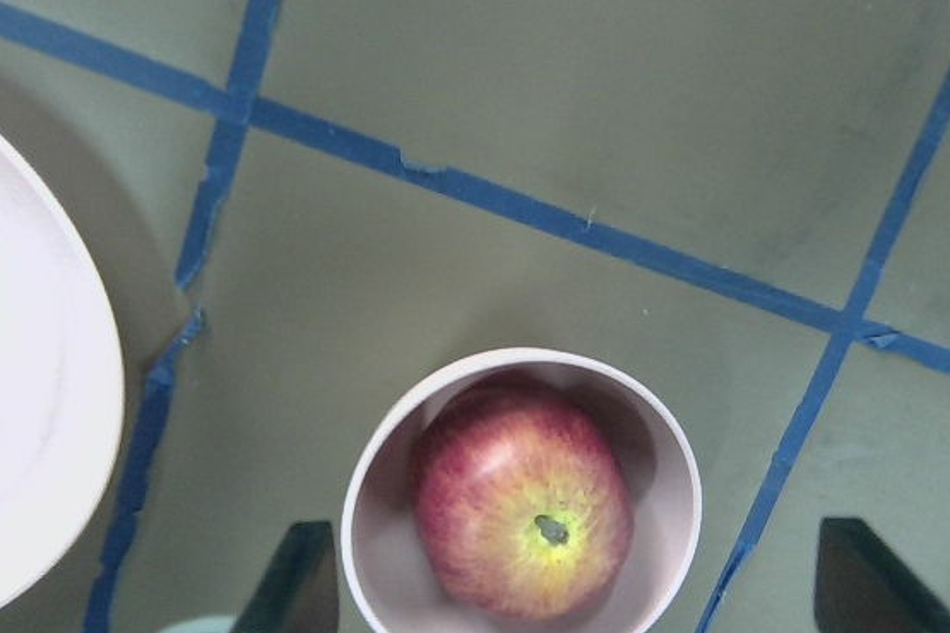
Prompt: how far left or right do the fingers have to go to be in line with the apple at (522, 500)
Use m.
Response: left by 0.011

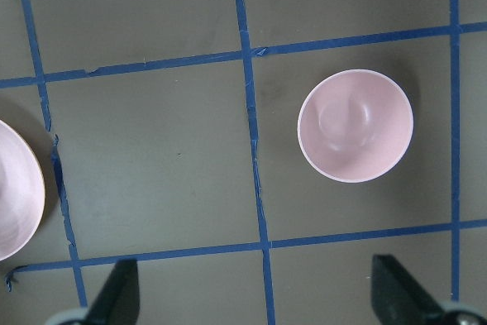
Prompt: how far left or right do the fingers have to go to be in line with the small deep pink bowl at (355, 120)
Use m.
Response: right by 0.139

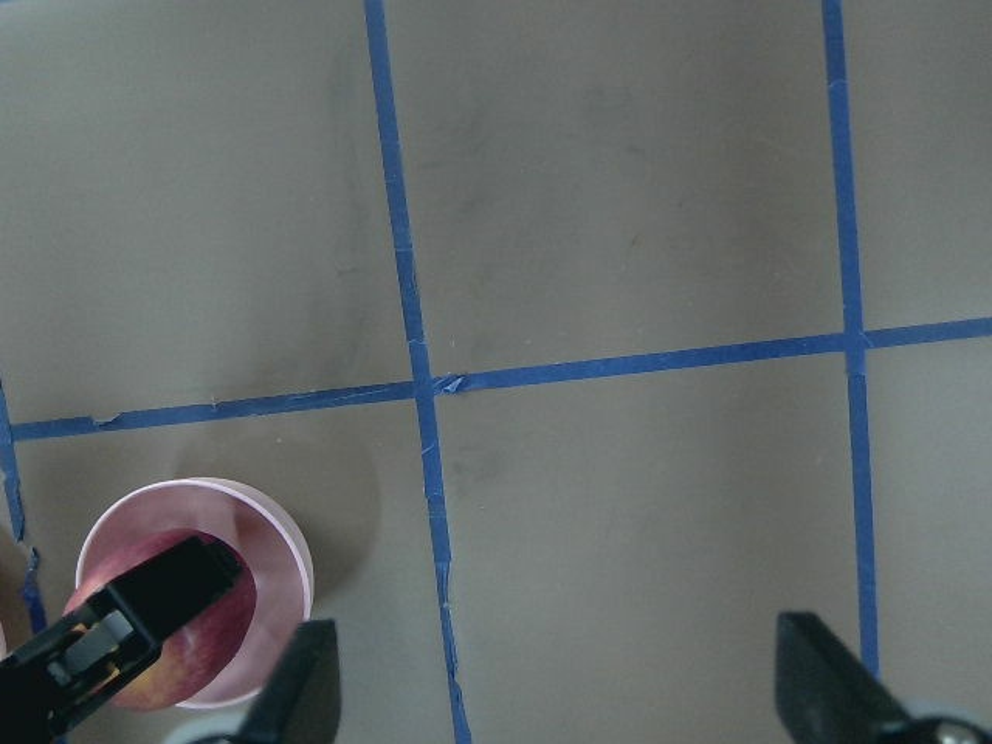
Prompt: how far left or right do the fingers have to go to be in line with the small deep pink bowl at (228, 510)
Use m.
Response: left by 0.162

